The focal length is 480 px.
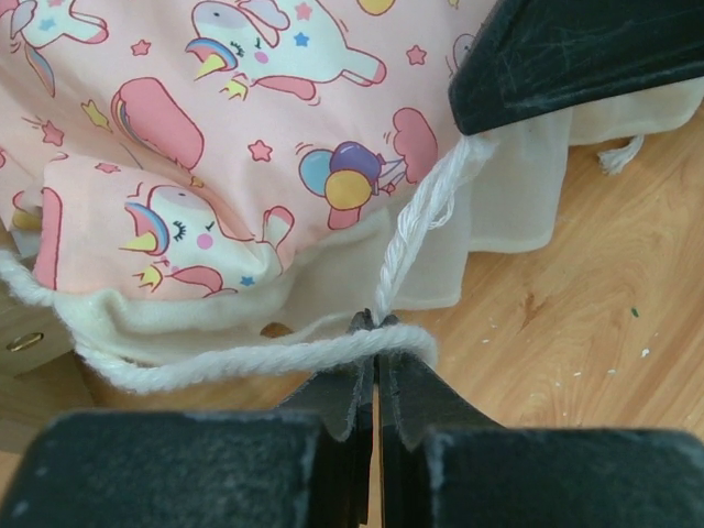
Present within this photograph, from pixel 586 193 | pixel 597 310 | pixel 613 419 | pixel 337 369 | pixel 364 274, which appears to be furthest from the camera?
pixel 586 193

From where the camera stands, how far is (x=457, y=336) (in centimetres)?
26.4

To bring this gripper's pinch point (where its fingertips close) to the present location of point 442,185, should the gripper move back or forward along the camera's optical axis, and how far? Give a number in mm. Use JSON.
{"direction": "back", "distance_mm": 28}

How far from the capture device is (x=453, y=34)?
155 mm

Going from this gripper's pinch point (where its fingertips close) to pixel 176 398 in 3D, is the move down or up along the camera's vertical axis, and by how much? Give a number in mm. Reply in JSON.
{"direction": "down", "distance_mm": 48}

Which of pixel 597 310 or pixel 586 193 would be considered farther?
pixel 586 193

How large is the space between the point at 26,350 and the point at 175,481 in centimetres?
15.6

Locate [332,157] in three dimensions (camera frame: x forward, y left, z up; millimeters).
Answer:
(142, 5, 32)

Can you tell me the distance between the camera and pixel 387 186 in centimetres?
15.2

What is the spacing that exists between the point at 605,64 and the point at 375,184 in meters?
0.071

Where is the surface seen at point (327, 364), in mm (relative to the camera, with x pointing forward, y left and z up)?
(102, 5, -22)

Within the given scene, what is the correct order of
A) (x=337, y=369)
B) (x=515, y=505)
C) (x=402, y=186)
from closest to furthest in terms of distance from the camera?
(x=515, y=505)
(x=337, y=369)
(x=402, y=186)

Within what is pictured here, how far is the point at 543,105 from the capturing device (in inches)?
4.17

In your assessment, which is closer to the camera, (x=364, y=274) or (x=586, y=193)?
(x=364, y=274)

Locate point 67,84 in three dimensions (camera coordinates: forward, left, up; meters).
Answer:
(0.151, 0.087, 0.055)

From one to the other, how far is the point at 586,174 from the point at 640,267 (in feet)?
0.250

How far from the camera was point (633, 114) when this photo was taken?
0.254 m

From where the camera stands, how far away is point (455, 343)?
26.2 centimetres

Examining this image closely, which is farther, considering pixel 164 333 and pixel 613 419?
pixel 613 419

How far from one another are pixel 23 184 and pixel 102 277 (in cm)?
5.8

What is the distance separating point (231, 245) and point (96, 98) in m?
0.062

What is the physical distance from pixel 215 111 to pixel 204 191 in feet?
0.073

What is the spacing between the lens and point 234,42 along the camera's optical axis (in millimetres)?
141

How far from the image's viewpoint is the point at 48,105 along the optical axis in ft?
0.537

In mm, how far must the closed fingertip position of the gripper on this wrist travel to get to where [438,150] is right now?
60

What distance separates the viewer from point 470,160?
0.120m

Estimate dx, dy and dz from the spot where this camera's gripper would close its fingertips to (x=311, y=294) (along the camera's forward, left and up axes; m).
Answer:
(0.041, 0.024, 0.007)
